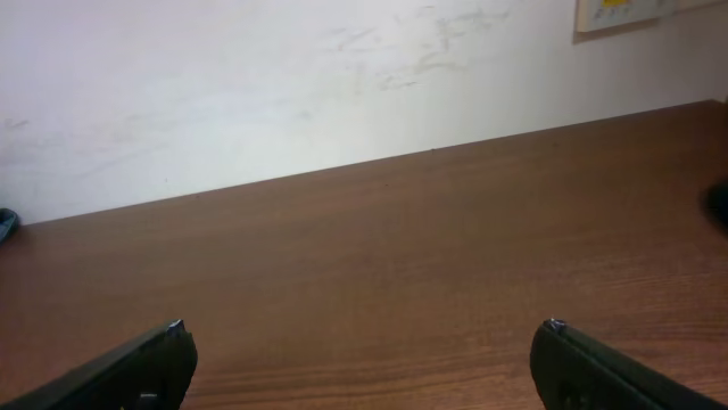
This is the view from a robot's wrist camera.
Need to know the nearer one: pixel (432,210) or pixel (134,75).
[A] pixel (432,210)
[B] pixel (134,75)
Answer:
[A] pixel (432,210)
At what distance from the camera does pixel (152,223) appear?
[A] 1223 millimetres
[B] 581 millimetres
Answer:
[B] 581 millimetres
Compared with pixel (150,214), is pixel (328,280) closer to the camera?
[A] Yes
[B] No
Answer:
[A] Yes
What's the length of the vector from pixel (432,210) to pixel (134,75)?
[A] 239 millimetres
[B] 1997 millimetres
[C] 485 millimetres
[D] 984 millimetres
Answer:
[C] 485 millimetres
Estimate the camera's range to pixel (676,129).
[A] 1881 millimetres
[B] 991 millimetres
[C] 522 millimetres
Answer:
[C] 522 millimetres
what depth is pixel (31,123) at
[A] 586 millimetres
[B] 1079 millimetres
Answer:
[A] 586 millimetres
